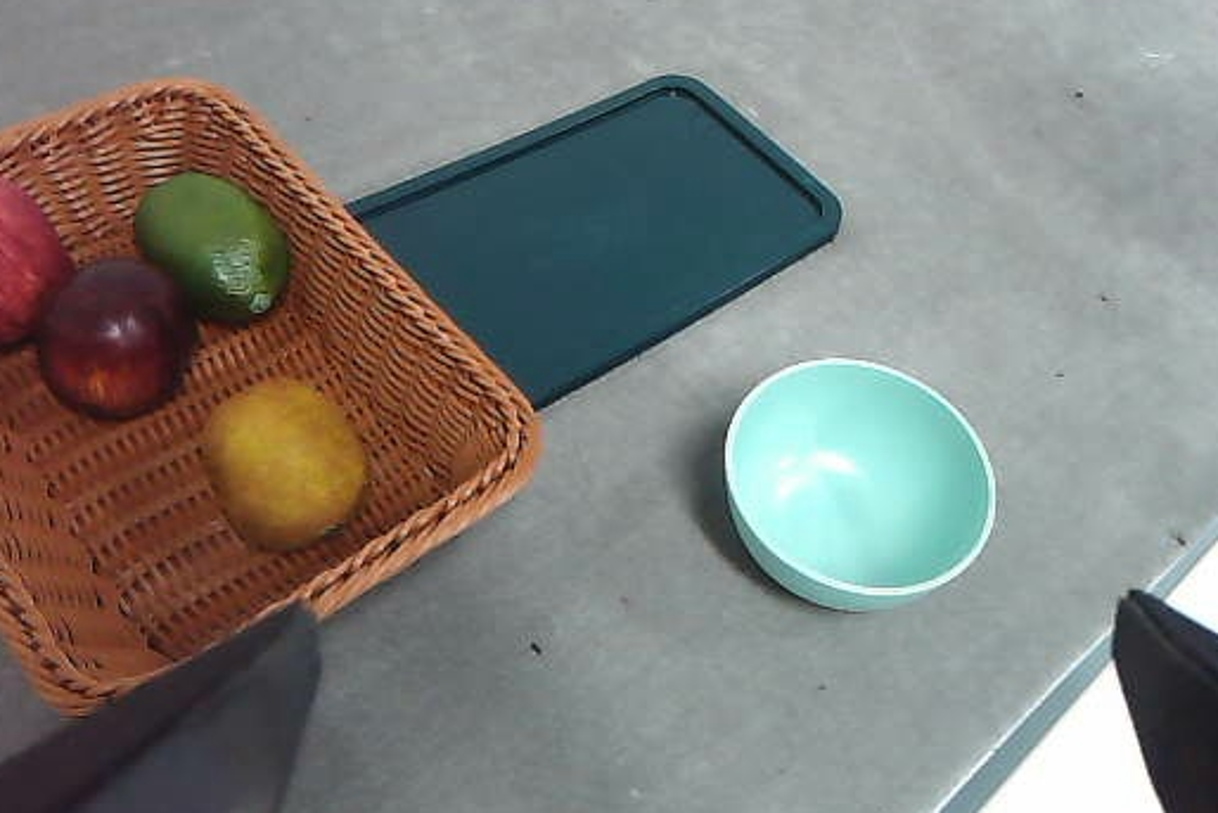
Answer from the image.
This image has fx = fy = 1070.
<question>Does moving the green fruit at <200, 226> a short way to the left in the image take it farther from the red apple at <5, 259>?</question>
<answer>no</answer>
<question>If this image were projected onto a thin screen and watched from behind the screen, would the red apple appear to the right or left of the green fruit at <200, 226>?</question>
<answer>right</answer>
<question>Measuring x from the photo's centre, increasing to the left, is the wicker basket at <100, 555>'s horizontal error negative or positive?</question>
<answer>positive</answer>
